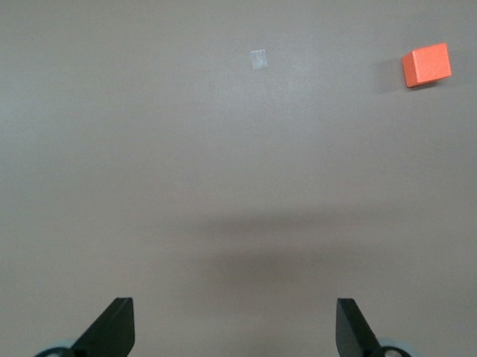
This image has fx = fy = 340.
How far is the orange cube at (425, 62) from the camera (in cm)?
50.5
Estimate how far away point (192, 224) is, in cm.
60.0
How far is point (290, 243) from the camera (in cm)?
59.0
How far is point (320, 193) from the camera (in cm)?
57.7
